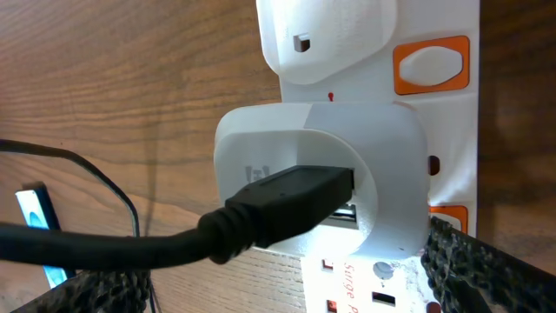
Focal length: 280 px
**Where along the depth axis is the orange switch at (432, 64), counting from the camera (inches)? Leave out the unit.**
3.3

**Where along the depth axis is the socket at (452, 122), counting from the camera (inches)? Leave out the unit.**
3.4

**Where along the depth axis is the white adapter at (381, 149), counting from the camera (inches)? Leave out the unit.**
2.6

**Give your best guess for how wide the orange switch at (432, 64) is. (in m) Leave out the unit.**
0.015

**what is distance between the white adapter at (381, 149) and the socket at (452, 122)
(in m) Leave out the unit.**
0.037

